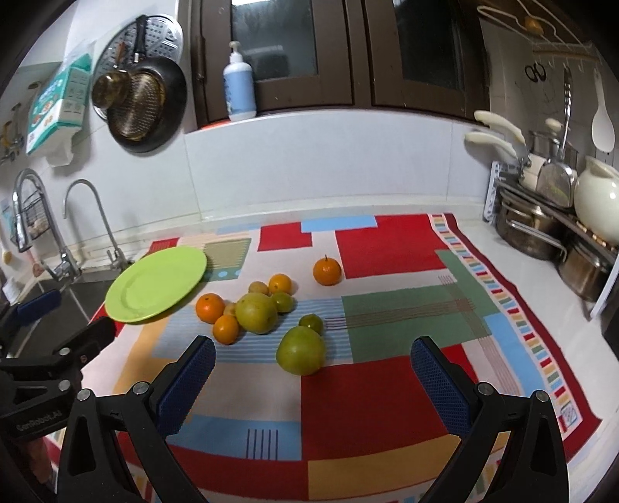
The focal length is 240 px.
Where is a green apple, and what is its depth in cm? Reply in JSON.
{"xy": [301, 350], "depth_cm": 20.9}
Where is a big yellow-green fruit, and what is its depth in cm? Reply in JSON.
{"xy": [256, 312], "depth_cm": 25.7}
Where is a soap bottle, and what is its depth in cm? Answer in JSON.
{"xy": [239, 83], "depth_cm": 35.4}
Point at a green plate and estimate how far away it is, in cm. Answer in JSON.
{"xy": [157, 283], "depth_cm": 37.0}
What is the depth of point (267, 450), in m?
0.159
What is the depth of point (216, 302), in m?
0.288
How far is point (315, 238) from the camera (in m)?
0.465
